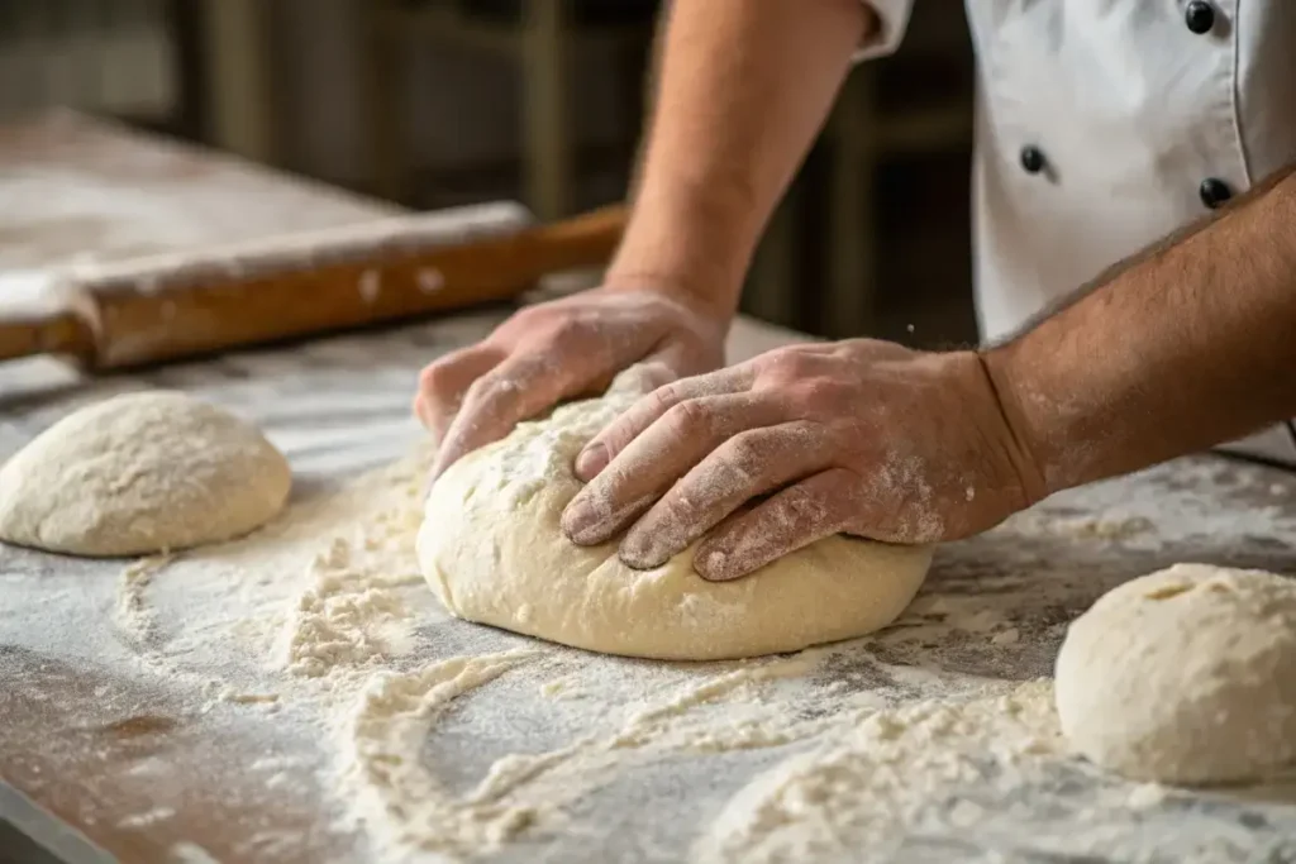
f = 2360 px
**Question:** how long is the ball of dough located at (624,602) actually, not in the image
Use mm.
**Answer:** 190 millimetres

